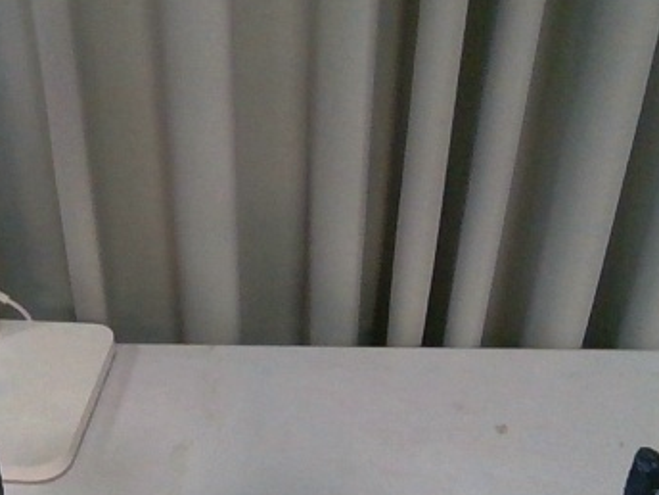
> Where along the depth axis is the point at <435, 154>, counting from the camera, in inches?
~21.8 in
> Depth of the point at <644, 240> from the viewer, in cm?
~60.0 cm
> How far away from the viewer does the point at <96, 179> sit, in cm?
~58.9 cm
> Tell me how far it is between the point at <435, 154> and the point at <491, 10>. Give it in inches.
~3.9 in
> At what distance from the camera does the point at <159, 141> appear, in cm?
~58.7 cm
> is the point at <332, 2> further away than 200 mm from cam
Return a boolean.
true
